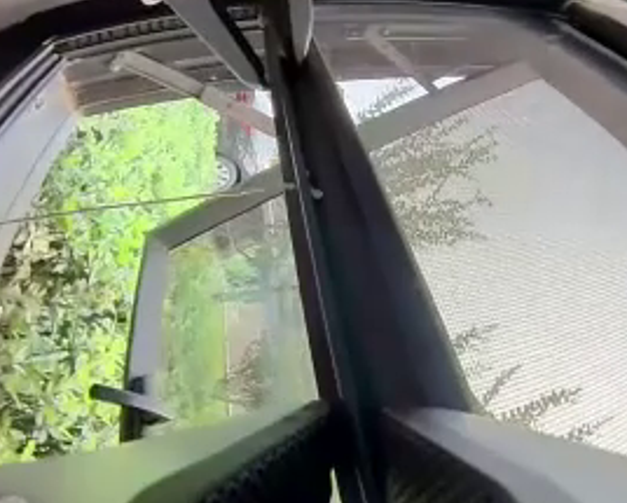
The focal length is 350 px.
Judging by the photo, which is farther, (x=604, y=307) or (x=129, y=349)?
(x=129, y=349)

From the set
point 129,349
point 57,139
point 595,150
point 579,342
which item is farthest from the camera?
point 129,349

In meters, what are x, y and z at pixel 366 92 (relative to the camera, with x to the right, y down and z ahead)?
(0.079, -0.251, 0.520)

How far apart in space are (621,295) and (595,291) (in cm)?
2.8

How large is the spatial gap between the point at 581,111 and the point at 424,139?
245 millimetres

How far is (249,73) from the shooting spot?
9.48 inches

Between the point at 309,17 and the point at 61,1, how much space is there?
380 mm

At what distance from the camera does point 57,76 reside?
0.383 meters

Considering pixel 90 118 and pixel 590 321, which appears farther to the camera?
pixel 90 118

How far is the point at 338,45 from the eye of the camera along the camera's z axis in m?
0.445

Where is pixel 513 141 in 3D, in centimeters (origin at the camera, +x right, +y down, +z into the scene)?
(28.2, -15.6, 44.0)

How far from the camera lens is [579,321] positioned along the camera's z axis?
29.4 centimetres

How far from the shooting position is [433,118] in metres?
0.522

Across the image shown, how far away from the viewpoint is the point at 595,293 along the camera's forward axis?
11.73 inches

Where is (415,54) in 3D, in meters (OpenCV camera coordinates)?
(0.146, -0.291, 0.464)

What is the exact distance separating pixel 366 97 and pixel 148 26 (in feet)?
1.072

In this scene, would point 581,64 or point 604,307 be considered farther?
point 581,64

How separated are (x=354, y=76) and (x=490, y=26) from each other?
21.7 centimetres

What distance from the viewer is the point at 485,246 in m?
0.384

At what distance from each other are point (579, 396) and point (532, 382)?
47 mm

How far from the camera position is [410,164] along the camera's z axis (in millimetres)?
502

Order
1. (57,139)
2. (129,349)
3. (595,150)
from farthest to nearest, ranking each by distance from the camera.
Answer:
1. (129,349)
2. (57,139)
3. (595,150)

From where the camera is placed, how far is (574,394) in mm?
267
